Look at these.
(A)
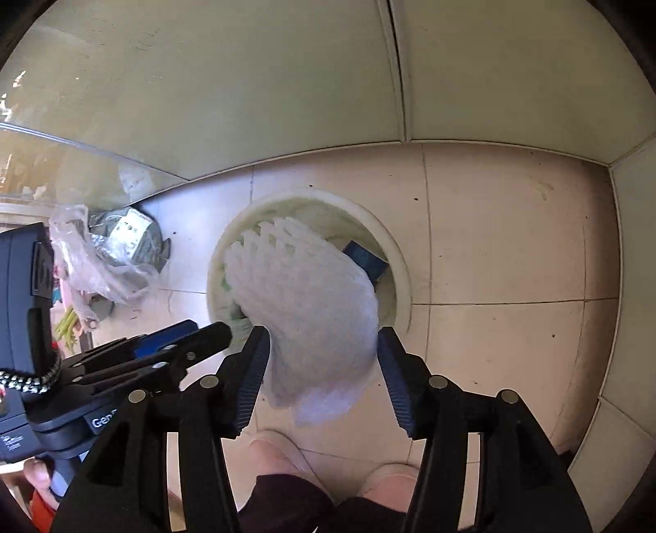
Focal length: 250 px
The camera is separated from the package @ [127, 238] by 39 cm.
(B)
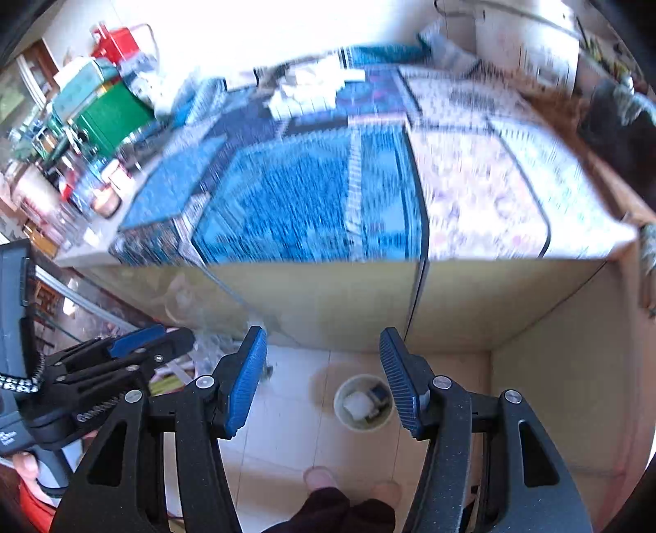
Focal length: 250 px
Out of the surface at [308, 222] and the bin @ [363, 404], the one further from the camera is the bin @ [363, 404].
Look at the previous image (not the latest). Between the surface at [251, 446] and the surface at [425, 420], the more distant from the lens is the surface at [251, 446].
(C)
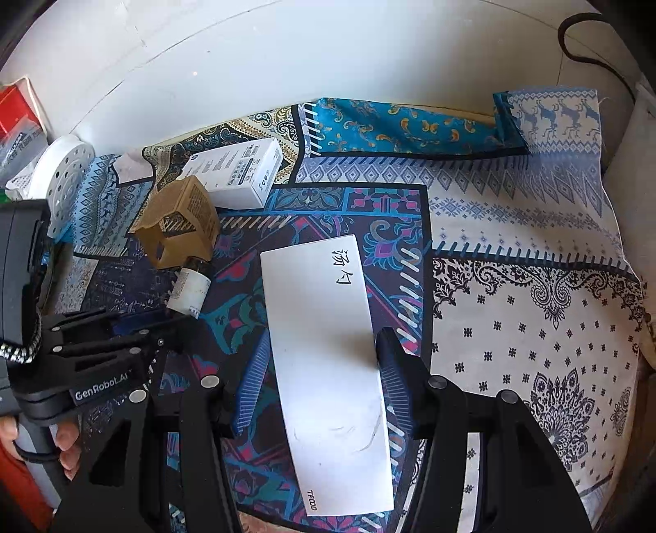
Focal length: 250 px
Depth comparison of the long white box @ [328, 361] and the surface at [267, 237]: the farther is the surface at [267, 237].
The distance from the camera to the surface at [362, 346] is 11 cm.
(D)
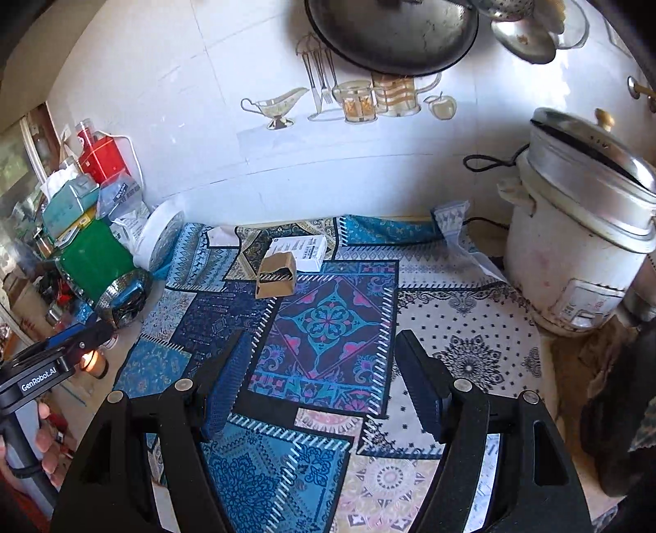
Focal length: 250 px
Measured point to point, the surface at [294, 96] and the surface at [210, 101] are 16 cm apart.
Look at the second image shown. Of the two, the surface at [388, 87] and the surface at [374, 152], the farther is the surface at [388, 87].
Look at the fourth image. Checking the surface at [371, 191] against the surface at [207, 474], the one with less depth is the surface at [207, 474].
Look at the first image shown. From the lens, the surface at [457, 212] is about 29 cm away.
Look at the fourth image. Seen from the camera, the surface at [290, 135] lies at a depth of 38 cm.
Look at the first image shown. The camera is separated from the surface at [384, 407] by 33 cm.
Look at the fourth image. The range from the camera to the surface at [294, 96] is 33 cm.
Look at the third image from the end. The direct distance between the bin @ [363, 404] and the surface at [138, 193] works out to 84 cm.
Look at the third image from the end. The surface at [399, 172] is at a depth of 23 cm.
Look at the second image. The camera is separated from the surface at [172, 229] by 28 cm.
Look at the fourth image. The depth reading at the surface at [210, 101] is 35 cm.
